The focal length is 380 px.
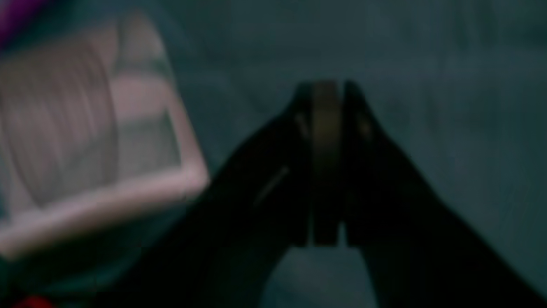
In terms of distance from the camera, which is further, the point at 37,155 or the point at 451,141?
the point at 37,155

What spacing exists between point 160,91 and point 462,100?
0.156 meters

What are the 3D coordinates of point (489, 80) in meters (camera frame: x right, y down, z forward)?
(0.102, -0.035, 0.166)

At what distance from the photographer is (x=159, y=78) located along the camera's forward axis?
21.4 cm

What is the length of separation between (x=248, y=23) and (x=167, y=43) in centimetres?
4.6

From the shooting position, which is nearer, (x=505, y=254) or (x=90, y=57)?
(x=505, y=254)

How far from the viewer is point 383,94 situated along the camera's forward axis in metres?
0.181

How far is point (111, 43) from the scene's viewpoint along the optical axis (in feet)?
0.730

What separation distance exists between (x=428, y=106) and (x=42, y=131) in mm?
212

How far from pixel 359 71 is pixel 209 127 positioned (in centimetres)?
8.4

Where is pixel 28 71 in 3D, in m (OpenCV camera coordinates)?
(-0.138, -0.048, 0.237)

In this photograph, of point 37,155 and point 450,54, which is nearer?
point 450,54

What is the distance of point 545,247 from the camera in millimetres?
159

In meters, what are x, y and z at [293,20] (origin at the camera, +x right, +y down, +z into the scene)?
(0.011, -0.069, 0.194)

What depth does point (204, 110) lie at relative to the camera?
0.209 meters

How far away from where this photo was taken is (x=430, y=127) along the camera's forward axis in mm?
174

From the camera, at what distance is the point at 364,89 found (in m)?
0.184

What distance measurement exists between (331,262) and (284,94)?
0.088 metres

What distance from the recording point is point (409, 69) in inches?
6.96

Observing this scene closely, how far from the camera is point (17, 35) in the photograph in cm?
23.8

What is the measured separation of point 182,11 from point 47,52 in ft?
0.275
